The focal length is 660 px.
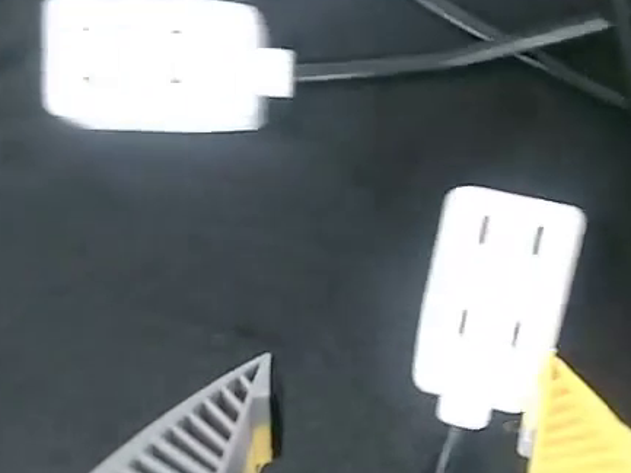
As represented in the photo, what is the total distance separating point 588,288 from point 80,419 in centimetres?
14.2

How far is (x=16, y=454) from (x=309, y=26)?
5.79 inches

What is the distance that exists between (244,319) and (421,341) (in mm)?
50

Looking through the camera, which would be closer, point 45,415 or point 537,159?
point 537,159

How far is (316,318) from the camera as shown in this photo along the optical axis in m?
0.18

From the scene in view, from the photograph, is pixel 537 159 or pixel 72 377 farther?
pixel 72 377

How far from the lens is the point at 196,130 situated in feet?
0.58

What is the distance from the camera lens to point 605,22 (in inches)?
6.06

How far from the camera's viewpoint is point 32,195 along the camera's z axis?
189 mm

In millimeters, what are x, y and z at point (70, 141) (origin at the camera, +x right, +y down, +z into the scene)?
(-68, -26, 187)

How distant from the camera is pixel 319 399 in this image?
17.6cm

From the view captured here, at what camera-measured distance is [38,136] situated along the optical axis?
0.19 m

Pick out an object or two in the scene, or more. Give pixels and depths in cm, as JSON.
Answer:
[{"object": "white outlet socket", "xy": [499, 303], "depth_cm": 14.9}]

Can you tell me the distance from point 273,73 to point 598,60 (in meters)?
0.08

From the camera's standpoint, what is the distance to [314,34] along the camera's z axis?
6.90 inches

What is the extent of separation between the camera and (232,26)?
0.16m

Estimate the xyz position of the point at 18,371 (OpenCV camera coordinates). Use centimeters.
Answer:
(-8.6, 3.9, 19.1)
